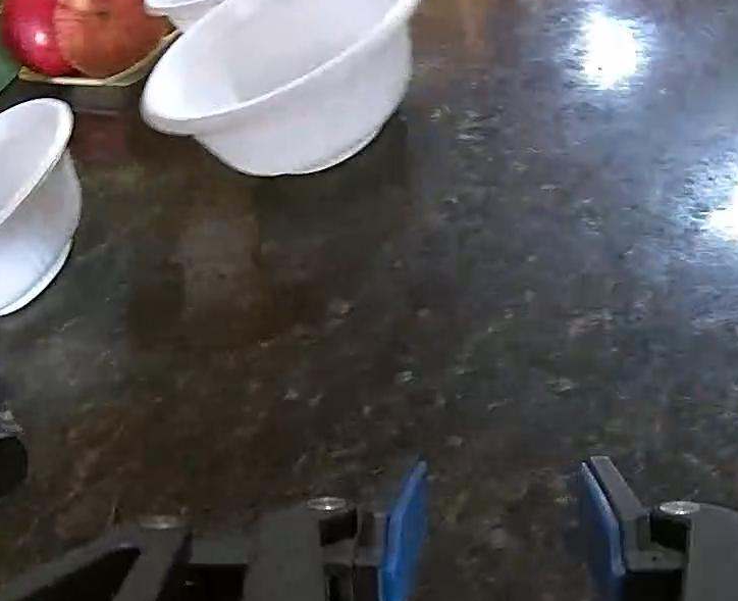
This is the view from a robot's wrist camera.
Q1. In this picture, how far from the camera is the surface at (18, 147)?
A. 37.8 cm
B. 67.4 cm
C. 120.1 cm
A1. A.

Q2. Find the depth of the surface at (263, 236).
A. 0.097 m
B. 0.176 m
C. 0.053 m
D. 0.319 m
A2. D.

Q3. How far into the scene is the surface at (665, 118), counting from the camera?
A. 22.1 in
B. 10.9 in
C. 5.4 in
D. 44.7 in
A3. B.

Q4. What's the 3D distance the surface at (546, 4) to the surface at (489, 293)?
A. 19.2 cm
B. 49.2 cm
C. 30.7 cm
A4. A.

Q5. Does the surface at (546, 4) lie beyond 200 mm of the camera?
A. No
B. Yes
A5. B.

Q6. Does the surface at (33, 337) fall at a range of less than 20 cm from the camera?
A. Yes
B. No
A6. B.

